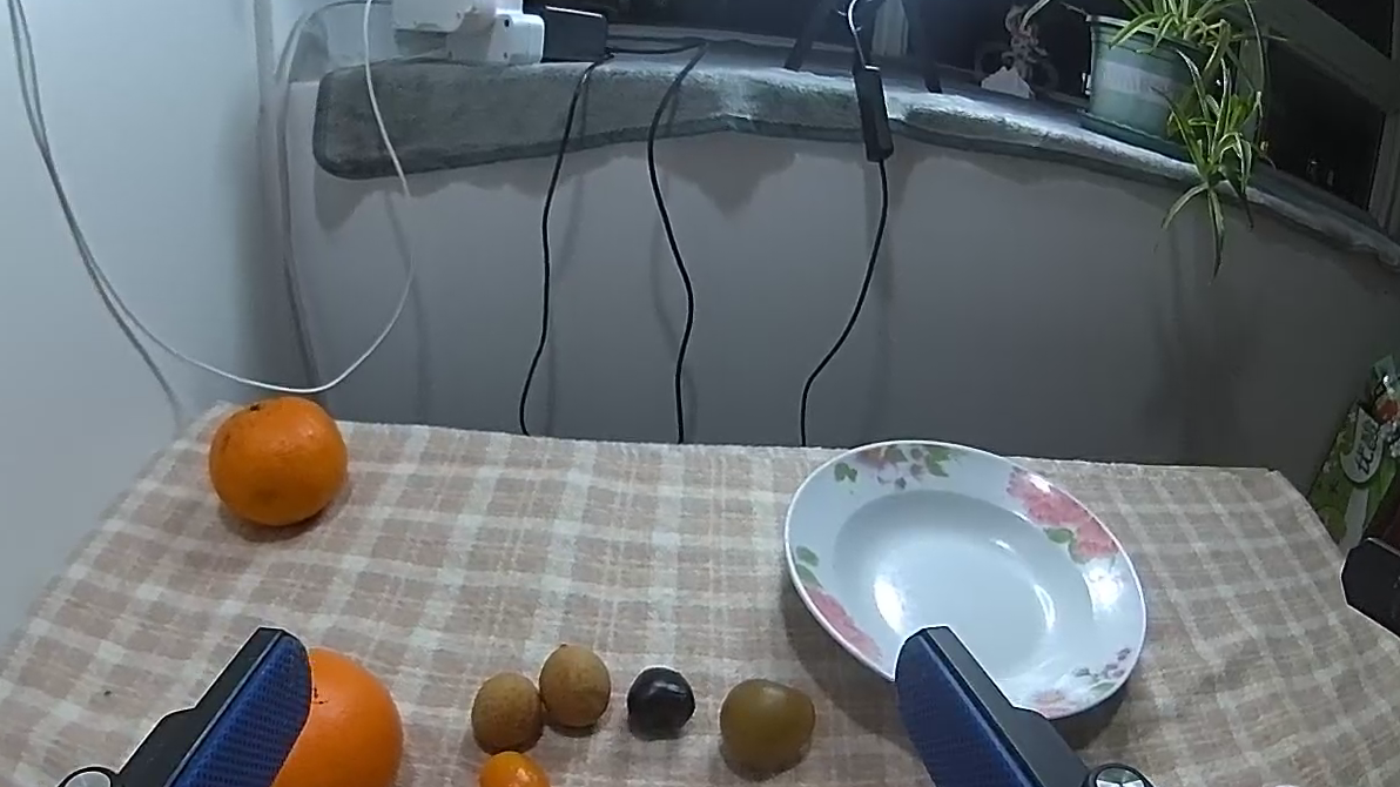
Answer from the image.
Q: Rotate the picture so its right edge becomes the top. Is the potted plant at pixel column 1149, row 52 now below or above the green-brown fruit at pixel column 574, row 683?
A: Above
Q: If you removed whichever of the green-brown fruit at pixel column 574, row 683 or the potted plant is further right in the image, which would remain?
A: The green-brown fruit
Q: Discarding the one that sits higher in the picture, which of the potted plant or the green-brown fruit at pixel column 574, row 683 is kept?
A: The green-brown fruit
